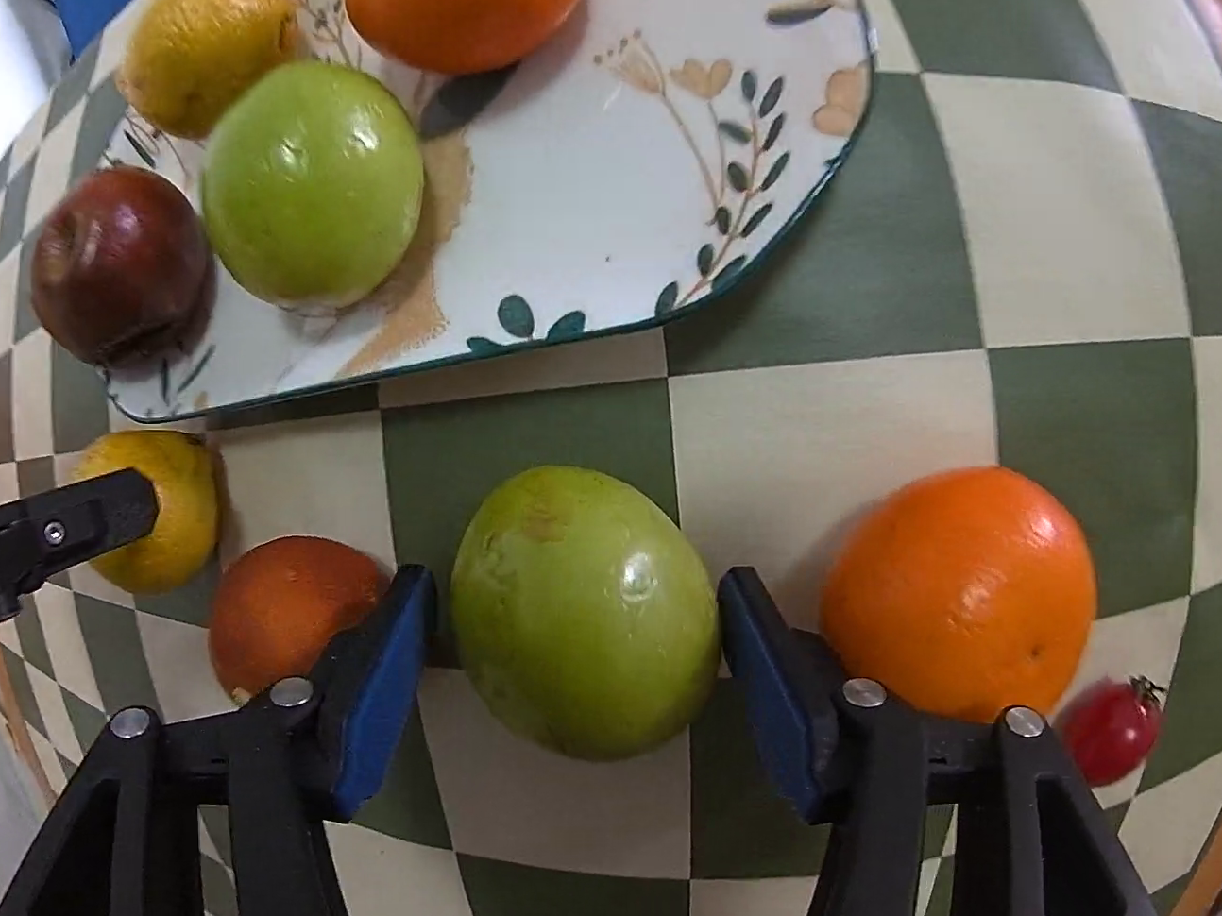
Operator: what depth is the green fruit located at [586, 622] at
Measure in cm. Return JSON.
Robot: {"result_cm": 9.4}
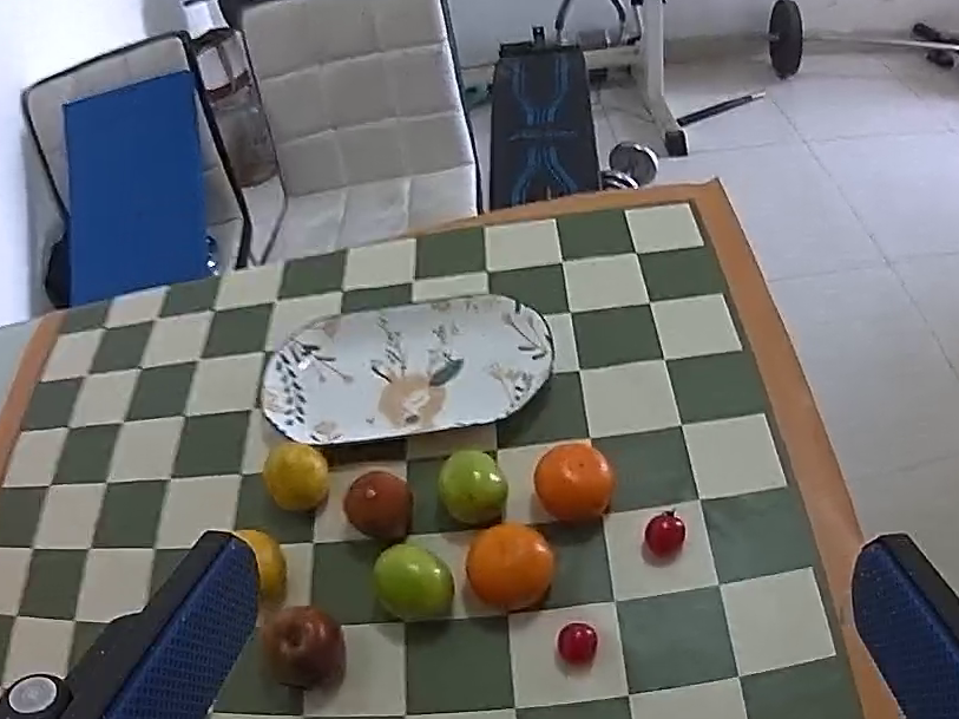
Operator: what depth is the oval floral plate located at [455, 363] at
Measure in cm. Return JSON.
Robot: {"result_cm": 68.2}
